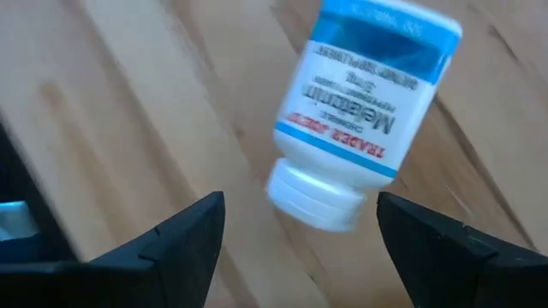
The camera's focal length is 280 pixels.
Which way should the end effector shift to line up with the small white bottle near [378, 52], left or right? Tell me briefly.

right

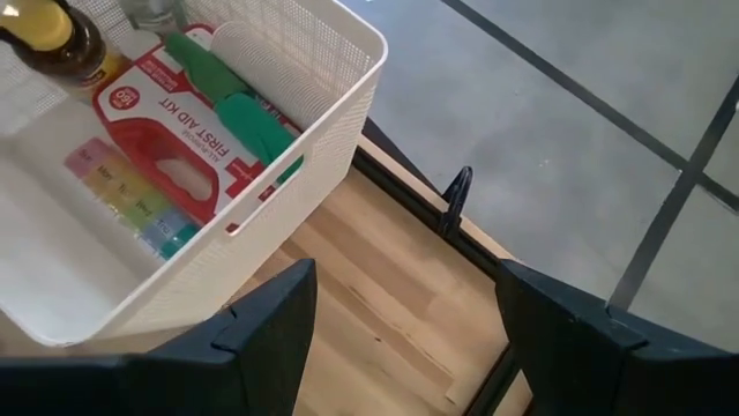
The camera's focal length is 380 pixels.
Which way should the end effector shift to line up with the rainbow pill organiser near [163, 225], left or right? Tell me briefly.

left

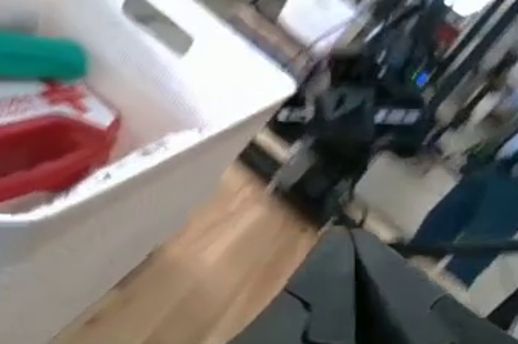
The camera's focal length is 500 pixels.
Which way should the end effector shift to line up with the red first-aid case near [0, 142], left or right? Tell me briefly.

left

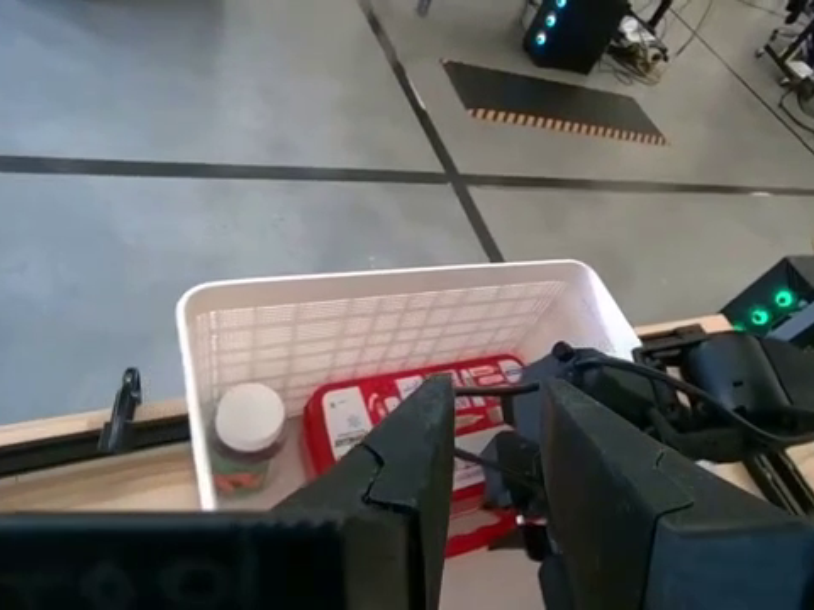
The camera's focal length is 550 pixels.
Which way should the end effector shift to line up with the white lid near [251, 405], left or right? Tell me briefly.

left

